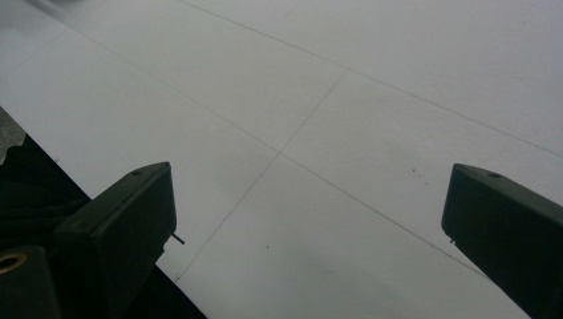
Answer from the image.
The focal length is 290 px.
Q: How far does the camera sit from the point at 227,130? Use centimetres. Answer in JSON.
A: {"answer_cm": 22.6}
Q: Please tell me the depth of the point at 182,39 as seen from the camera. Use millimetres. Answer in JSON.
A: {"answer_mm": 286}
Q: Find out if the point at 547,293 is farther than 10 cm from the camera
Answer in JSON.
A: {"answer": false}
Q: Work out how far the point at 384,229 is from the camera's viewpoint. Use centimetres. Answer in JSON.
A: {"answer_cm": 17.4}
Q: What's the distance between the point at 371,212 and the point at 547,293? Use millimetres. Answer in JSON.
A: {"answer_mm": 116}
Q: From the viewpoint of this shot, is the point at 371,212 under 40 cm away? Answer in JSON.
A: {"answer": true}
